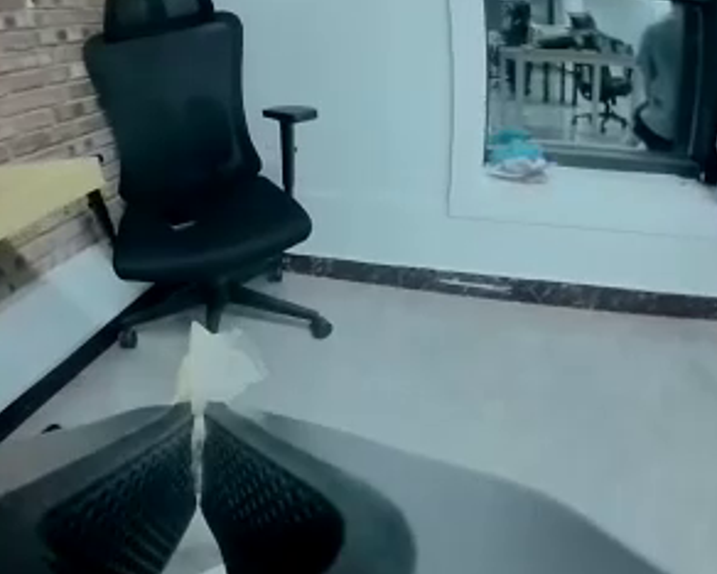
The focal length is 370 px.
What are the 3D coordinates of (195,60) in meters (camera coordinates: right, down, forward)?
(-0.463, -0.711, 0.938)

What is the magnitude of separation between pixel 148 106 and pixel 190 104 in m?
0.136

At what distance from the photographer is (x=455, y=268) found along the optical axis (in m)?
1.375

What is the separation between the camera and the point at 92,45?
0.774 metres

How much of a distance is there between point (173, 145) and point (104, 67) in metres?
0.346

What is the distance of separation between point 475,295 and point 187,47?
1.283m

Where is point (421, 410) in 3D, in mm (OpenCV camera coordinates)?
(169, 316, 1011)

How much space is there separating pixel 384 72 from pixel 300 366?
3.007ft

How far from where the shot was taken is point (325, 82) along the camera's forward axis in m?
1.092

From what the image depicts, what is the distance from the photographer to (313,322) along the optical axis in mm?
1193

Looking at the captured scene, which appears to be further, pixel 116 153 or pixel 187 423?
pixel 116 153

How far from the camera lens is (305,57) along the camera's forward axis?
105.1cm

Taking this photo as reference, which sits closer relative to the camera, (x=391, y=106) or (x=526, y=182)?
(x=391, y=106)

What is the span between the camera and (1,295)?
2.233ft

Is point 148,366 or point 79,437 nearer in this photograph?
point 79,437

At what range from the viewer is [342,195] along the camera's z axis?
130.2cm

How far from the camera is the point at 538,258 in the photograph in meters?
1.285
